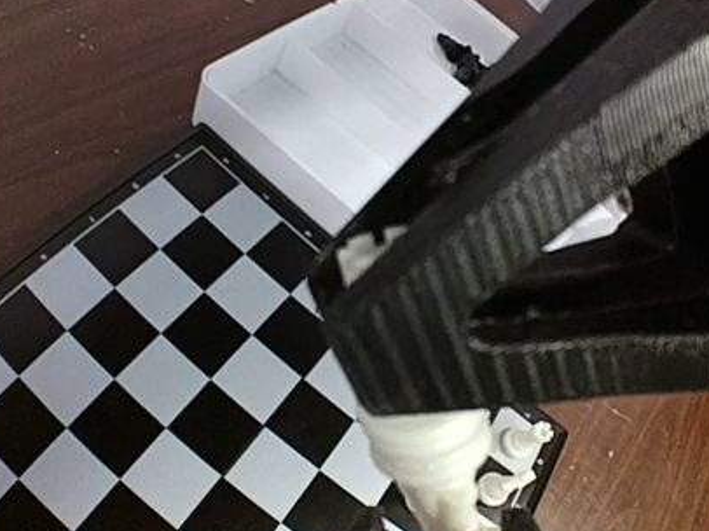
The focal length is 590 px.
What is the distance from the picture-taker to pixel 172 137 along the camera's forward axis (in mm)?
340

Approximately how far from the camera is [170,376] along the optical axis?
0.849 ft

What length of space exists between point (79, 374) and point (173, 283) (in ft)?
0.213

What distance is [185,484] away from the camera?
23.7cm

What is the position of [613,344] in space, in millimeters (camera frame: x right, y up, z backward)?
(30, -10, -63)

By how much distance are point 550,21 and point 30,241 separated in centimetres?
28.0

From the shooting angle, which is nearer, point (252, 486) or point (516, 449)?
point (252, 486)

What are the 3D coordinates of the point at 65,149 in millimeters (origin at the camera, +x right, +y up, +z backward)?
(-168, 63, -308)

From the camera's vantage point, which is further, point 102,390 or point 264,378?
point 264,378

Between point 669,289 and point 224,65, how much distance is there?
1.010 feet

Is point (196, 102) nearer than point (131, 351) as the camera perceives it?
No

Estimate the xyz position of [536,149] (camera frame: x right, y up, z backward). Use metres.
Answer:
(0.018, 0.012, -0.056)

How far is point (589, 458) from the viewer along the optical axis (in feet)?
1.101

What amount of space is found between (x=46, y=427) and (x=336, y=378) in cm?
14.0

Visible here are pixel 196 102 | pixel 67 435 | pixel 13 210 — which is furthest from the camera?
pixel 196 102

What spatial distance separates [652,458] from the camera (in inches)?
13.88

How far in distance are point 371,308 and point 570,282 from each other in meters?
0.033

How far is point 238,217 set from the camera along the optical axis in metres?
0.312

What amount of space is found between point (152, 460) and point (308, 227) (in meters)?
0.151

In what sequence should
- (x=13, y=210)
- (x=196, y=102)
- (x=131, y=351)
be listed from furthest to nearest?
(x=196, y=102), (x=13, y=210), (x=131, y=351)

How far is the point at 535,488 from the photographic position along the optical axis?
297 mm

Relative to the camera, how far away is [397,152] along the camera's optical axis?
395mm

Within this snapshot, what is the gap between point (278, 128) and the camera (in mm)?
369
